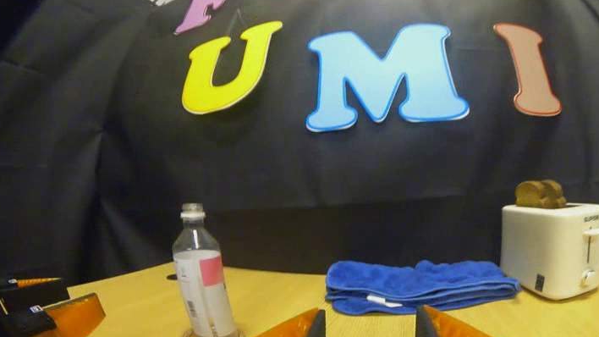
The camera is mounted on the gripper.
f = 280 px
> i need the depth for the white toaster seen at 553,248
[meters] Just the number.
0.241
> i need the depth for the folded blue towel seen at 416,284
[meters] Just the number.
0.391
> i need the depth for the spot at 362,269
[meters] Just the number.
0.502
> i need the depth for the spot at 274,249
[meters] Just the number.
0.656
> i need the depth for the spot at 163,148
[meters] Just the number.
0.791
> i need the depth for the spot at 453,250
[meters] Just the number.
0.500
